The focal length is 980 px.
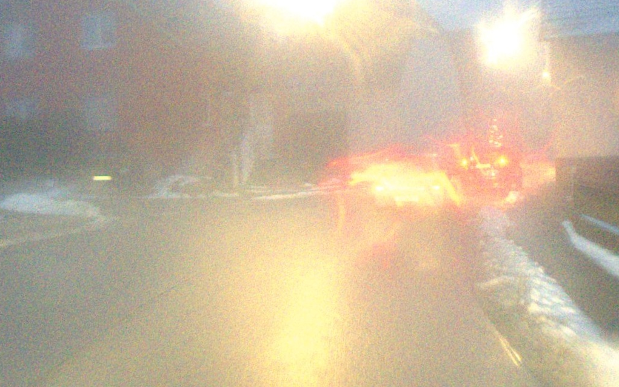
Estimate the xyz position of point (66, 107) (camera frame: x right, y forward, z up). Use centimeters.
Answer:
(-907, 3617, 305)

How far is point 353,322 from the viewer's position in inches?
361

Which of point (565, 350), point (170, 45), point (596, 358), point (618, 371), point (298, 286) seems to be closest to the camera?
point (618, 371)

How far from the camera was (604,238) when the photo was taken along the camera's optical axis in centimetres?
1477

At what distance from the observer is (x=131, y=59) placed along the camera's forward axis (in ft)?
116

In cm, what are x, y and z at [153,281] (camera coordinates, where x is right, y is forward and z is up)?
(-183, 1143, -98)

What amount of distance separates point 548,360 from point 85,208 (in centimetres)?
1530

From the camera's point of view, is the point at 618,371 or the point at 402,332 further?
the point at 402,332

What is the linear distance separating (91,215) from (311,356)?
46.3ft

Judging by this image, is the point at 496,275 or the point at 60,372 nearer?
the point at 60,372

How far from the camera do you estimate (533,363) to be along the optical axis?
7.39 metres

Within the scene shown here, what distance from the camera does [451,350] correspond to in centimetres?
794

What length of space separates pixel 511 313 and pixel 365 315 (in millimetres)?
1431

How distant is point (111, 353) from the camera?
726 cm

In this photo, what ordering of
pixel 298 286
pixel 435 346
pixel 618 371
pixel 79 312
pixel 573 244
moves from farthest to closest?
pixel 573 244 > pixel 298 286 > pixel 79 312 > pixel 435 346 > pixel 618 371

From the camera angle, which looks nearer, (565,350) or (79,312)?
(565,350)

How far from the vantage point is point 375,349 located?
7663mm

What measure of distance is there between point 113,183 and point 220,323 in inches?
855

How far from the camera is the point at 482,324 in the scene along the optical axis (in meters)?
9.05

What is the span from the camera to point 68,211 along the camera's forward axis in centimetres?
2134

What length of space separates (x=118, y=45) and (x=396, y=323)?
91.9ft

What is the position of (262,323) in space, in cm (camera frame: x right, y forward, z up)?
(-43, 901, -113)

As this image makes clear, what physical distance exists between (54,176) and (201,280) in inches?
773
